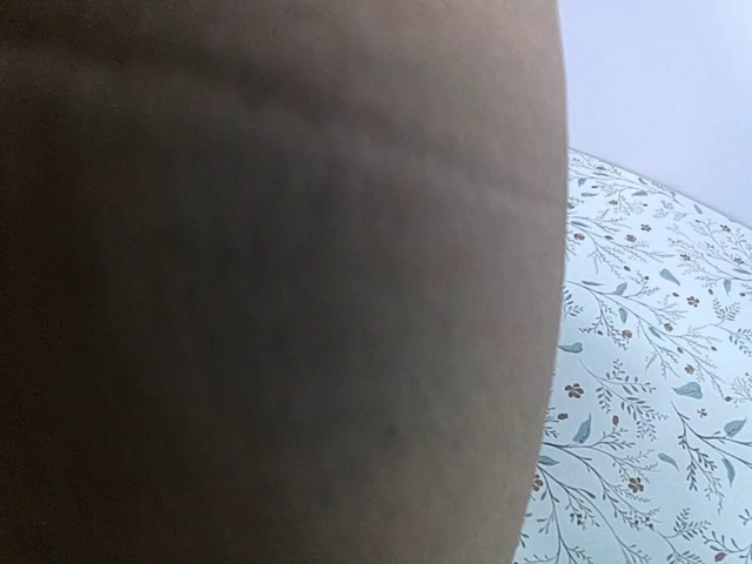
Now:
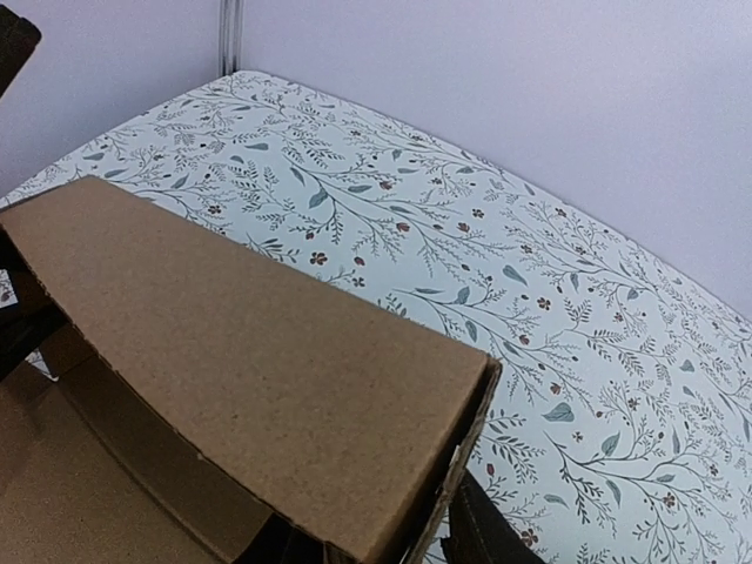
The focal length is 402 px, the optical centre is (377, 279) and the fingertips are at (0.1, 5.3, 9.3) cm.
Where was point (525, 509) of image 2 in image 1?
[638, 460]
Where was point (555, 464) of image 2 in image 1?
[675, 430]
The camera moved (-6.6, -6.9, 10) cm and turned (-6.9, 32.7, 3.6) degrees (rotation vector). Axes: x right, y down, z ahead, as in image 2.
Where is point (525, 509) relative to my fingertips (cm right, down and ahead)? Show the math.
In image 1: (638, 460)
Lens distortion: too large to triangulate
Depth ≈ 25.2 cm
Right of the camera ≈ 11.1 cm
Down from the camera ≈ 17.2 cm
From the fingertips = (right, down, depth) − fingertips = (11.1, 17.2, 25.2) − (0.1, 5.3, 9.3) = (11.0, 11.9, 15.9) cm
Between the fingers? no
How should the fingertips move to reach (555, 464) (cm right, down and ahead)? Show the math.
In image 1: (675, 430)
Lens distortion: too large to triangulate
Depth ≈ 28.0 cm
Right of the camera ≈ 14.4 cm
Down from the camera ≈ 15.0 cm
From the fingertips = (right, down, depth) − fingertips = (14.4, 15.0, 28.0) − (0.1, 5.3, 9.3) = (14.3, 9.7, 18.7) cm
Between the fingers? no
